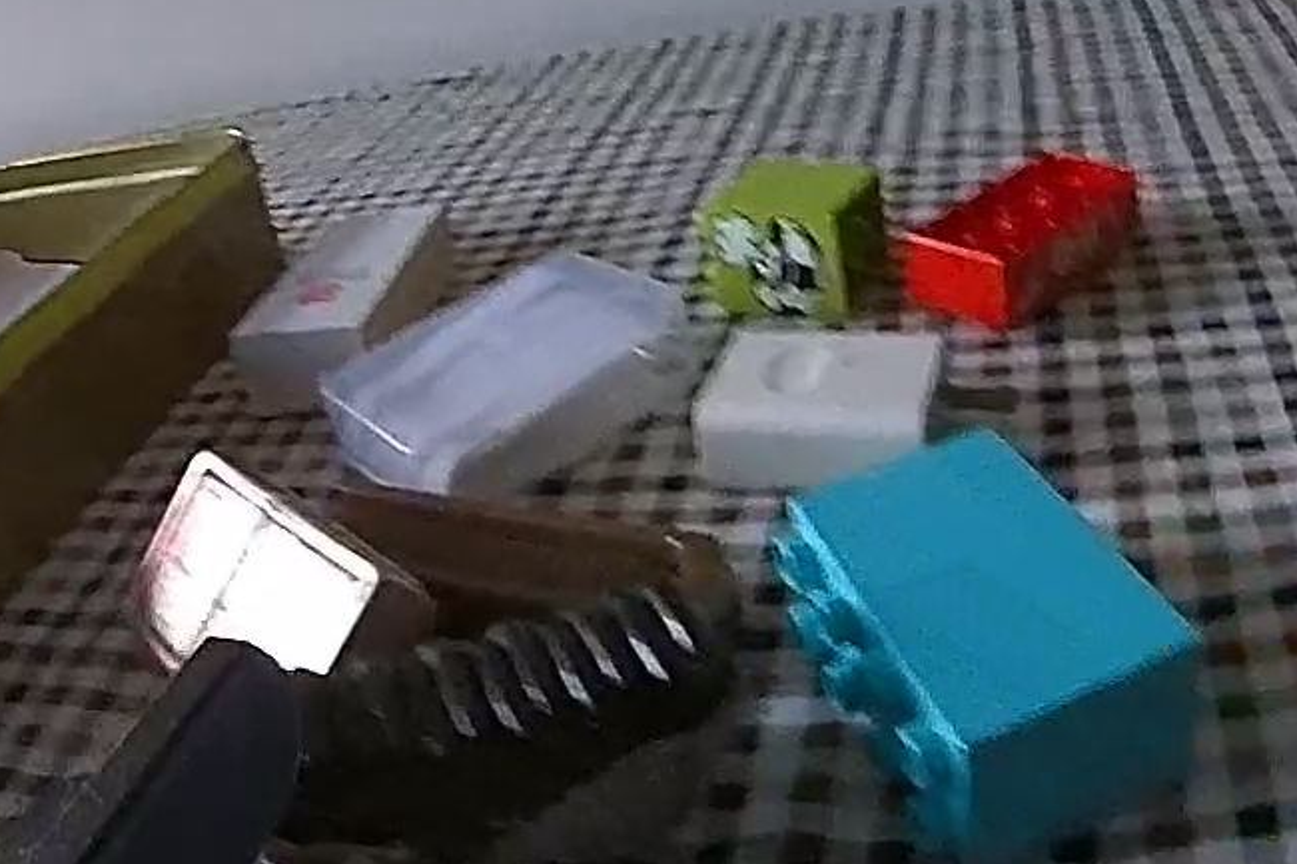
Check whether the width of the teal brick is under 10 centimeters. Answer yes or no. Yes
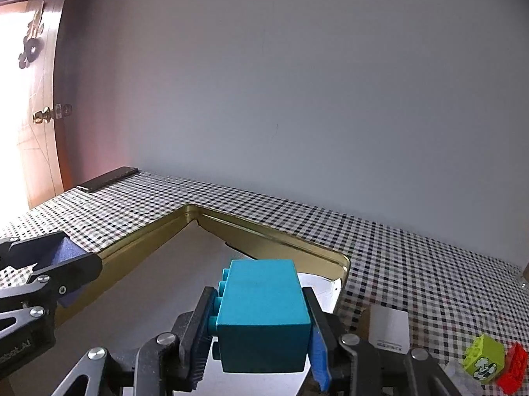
Check whether the width of the teal studded brick is under 6.3 centimeters. Answer yes or no. Yes
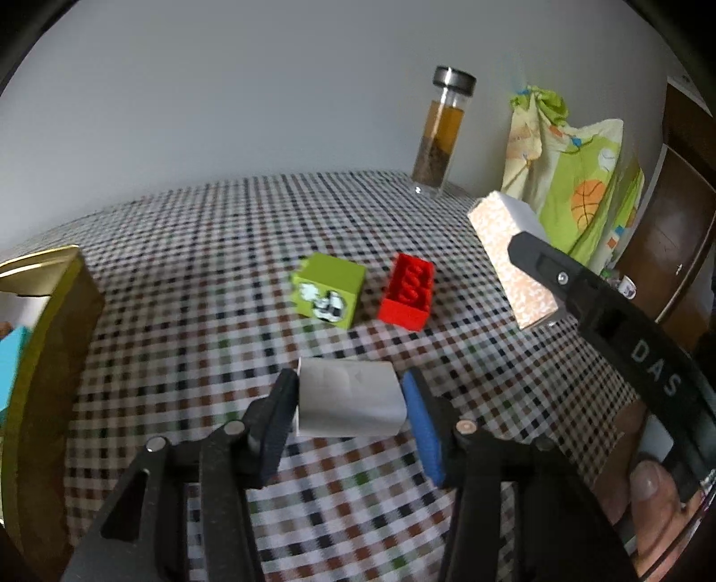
Check whether the width of the lime-green cube is under 11 centimeters. Answer yes or no. Yes
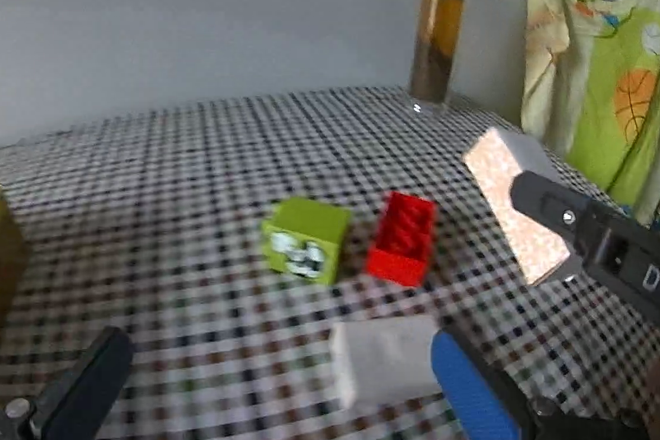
Check whether the width of the green block seen at (306, 240) is under 7 centimeters. Answer yes or no. Yes
